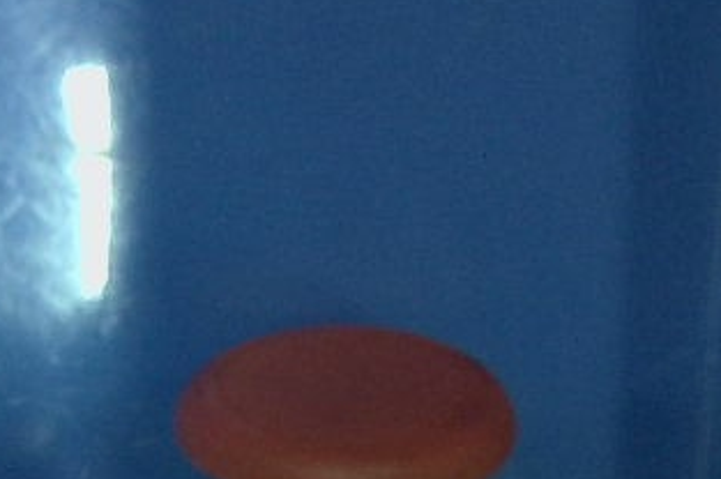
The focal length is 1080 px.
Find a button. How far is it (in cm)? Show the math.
Location: (346, 422)
Endpoints: (176, 426), (514, 426)
Size in the image = 514 - 176 = 338 px
Real size ≈ 4.3 cm
Distance from the camera = focal length * real size / size in the image = 1080 * 4.3 / 338 = 13.7 cm
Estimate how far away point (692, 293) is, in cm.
15.7
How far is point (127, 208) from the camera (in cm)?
14.3
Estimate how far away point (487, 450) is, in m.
0.132
